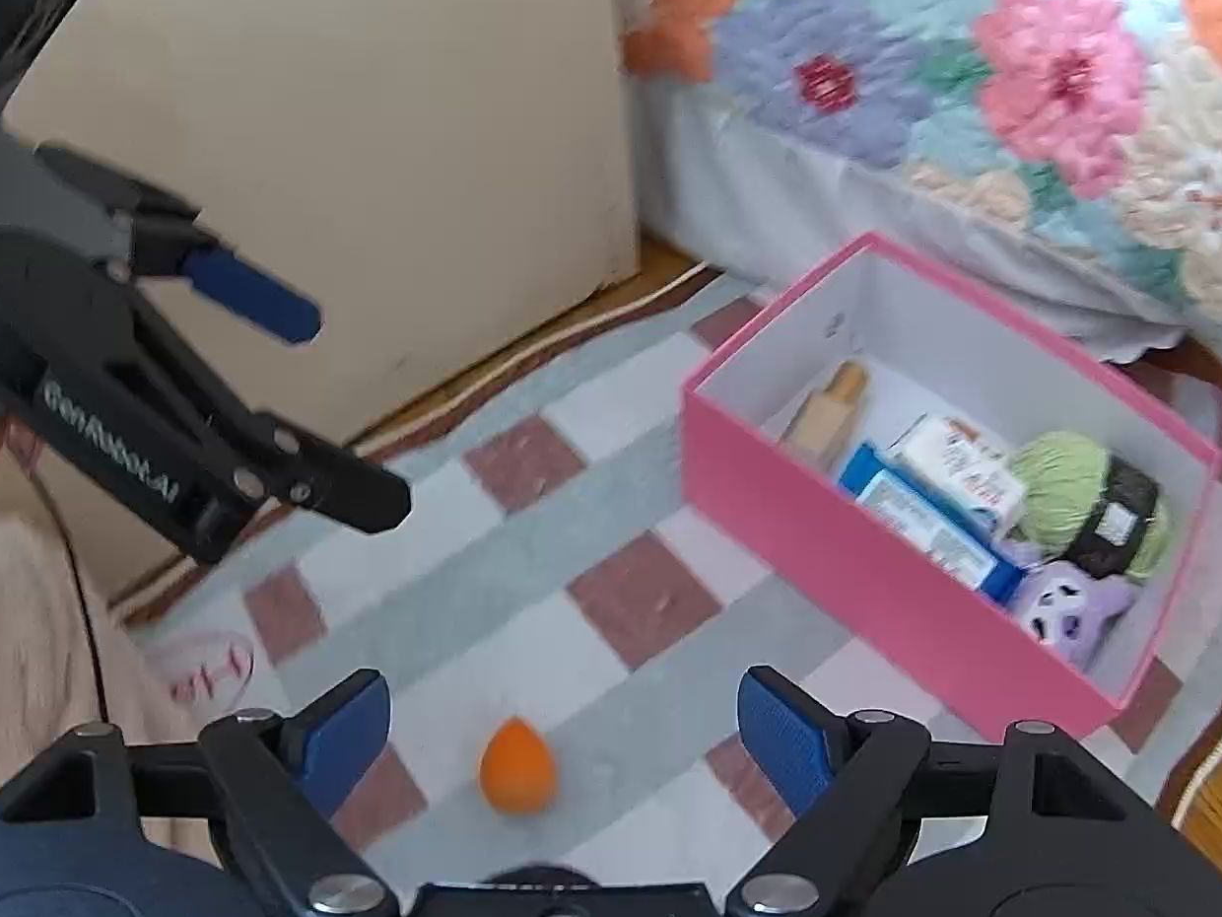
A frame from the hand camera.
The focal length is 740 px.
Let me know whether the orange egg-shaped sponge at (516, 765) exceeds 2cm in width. yes
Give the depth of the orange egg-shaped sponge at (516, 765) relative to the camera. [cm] around 35.4cm
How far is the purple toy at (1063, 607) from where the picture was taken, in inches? around 13.6in
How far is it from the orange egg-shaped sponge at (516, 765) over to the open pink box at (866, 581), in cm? around 20.3cm
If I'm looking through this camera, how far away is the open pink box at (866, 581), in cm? around 35.9cm
